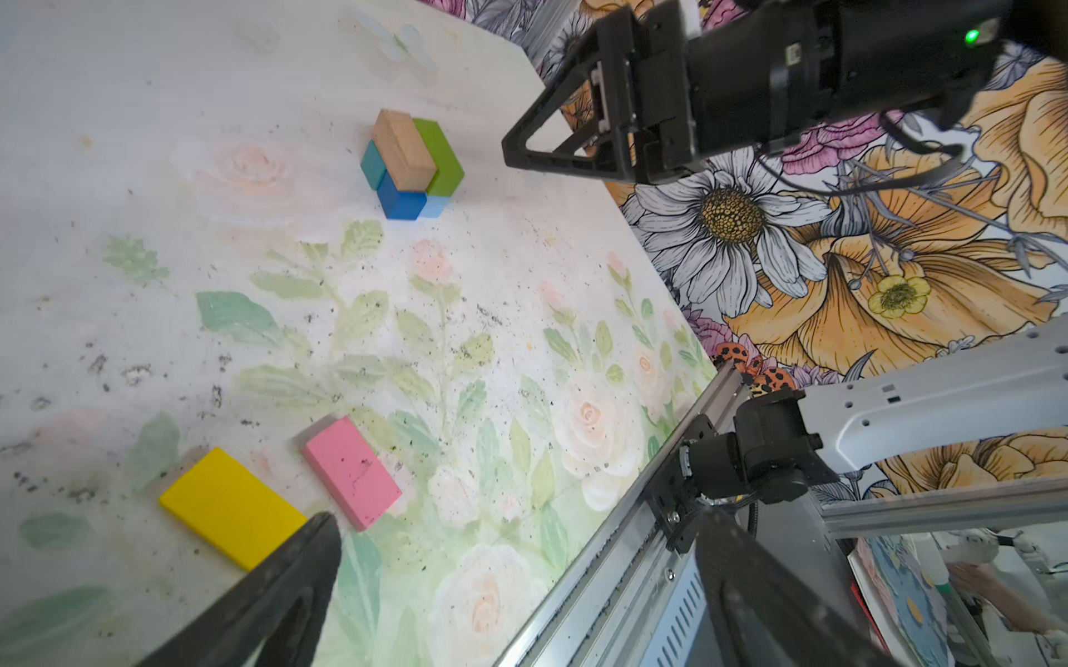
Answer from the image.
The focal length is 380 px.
Of the pink brick located at column 351, row 470 and the yellow brick located at column 231, row 507, which one is farther from the camera?
=> the pink brick
The pink brick located at column 351, row 470 — real length (centimetres)?
=> 6.1cm
Estimate the distance between the camera and the wood block tower. Use centimetres.
=> 31.6cm
